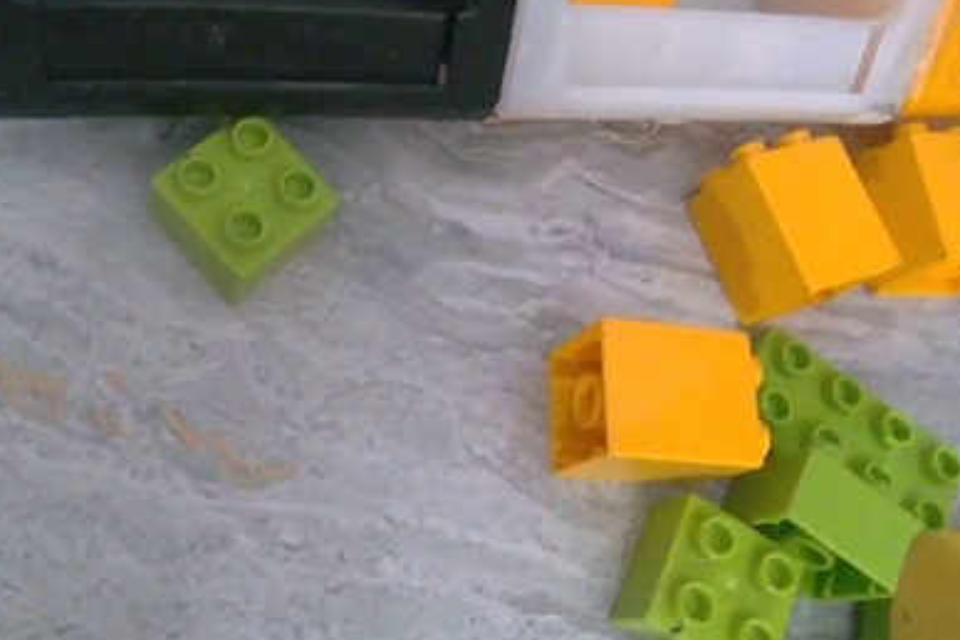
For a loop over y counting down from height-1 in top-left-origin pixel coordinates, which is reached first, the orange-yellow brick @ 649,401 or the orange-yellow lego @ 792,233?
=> the orange-yellow brick
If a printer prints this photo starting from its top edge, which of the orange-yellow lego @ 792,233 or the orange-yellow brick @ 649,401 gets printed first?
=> the orange-yellow lego
